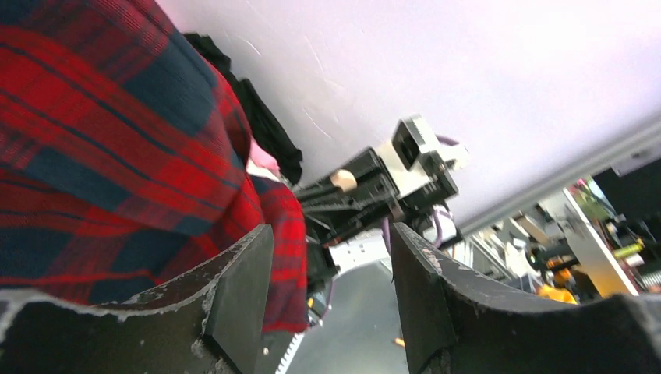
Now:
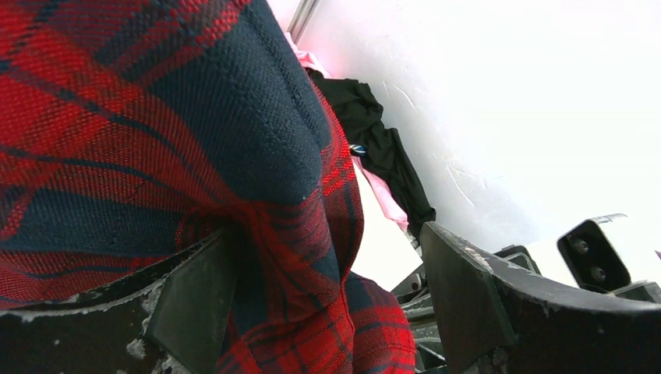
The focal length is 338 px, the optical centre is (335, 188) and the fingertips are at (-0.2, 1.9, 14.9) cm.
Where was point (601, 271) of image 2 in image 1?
[411, 152]
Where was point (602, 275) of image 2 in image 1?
[411, 155]
